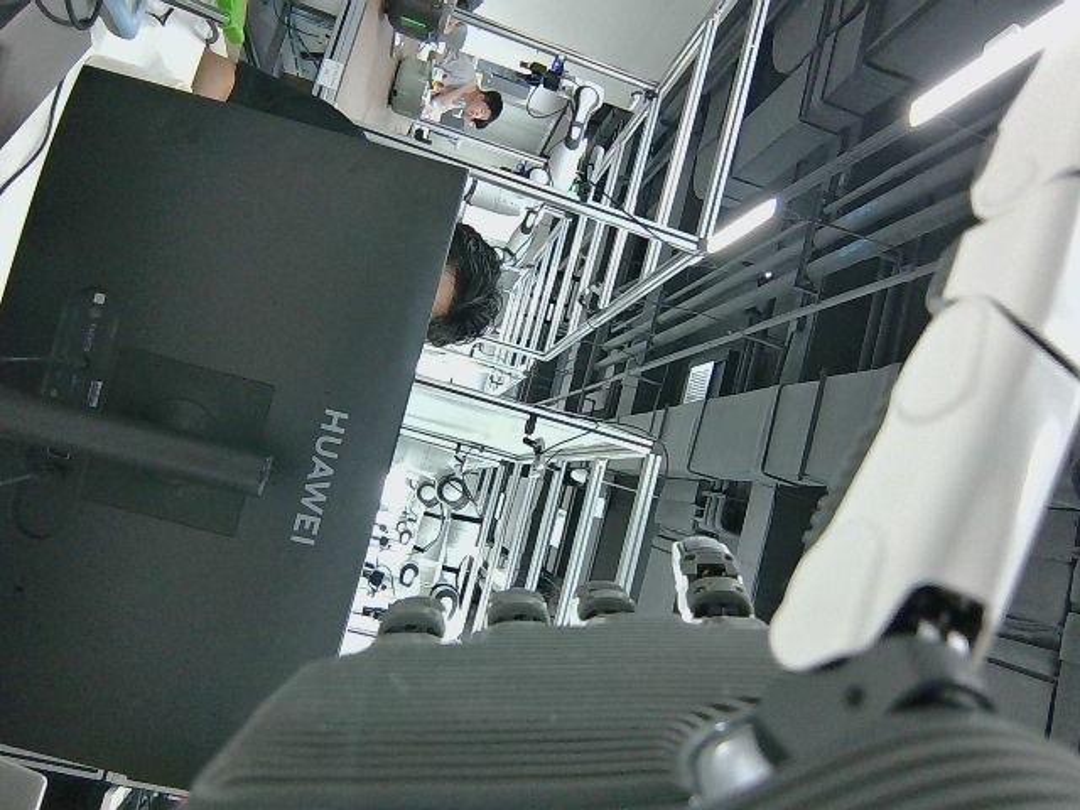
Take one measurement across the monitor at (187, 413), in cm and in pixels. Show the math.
Real size ~ 52.3 cm
Endpoints: (93, 765), (267, 115)
Apparent size = sqrt((267 - 93)**2 + (765 - 115)**2) = 673 px
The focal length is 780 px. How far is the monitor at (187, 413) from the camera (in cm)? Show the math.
Distance = focal length * real size / apparent size = 780 * 52.3 / 673 = 60.6 cm
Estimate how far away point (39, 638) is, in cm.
59.4
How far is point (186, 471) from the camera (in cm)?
52.9
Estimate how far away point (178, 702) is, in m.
0.603
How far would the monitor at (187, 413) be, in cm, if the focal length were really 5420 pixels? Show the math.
Distance = focal length * real size / apparent size = 5420 * 52.3 / 673 = 421.2 cm
